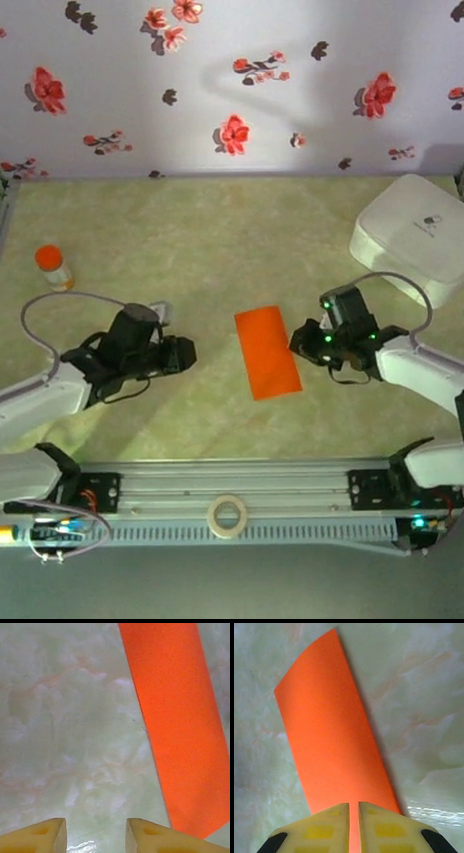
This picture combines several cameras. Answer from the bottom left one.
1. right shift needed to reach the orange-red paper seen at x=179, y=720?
Yes.
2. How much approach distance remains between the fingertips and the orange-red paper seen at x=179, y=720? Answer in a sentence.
Measured along the approach axis, the fingertips are short of the orange-red paper seen at x=179, y=720 by 14.1 centimetres.
